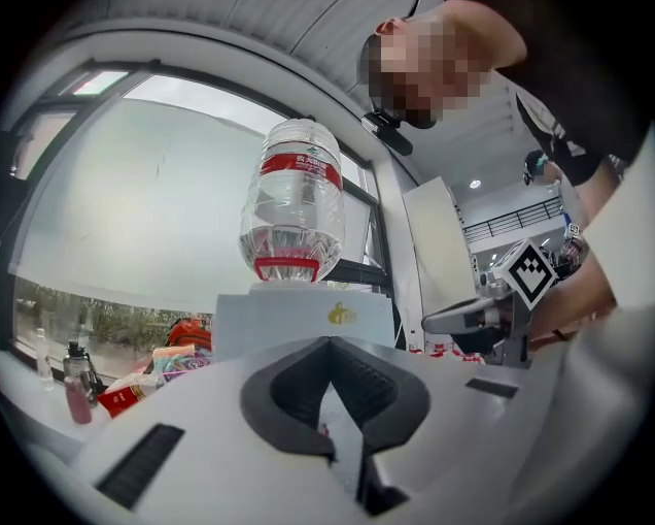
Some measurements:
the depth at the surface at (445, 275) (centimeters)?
Close to 101.0 cm.
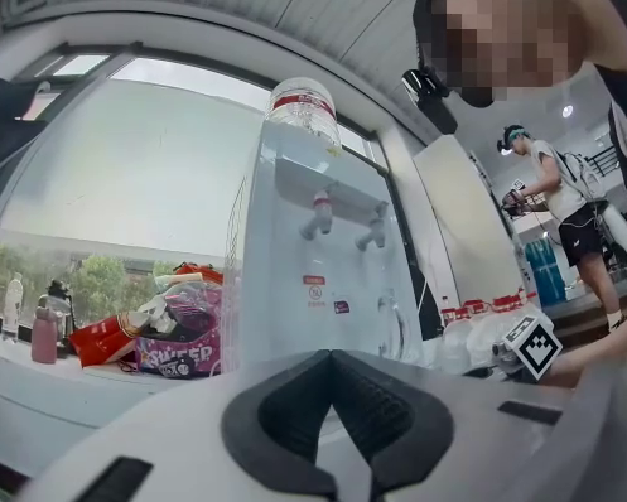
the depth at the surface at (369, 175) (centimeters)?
Close to 34.5 cm.
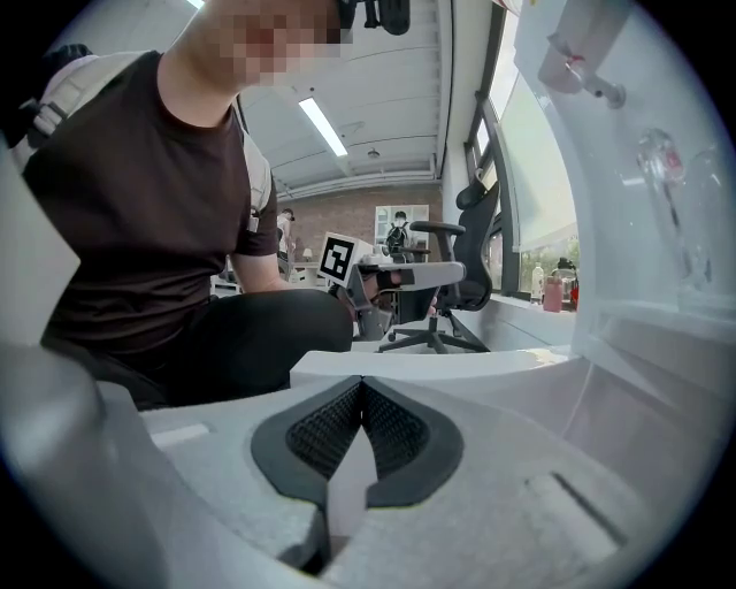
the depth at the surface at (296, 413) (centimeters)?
Close to 6.6 cm.
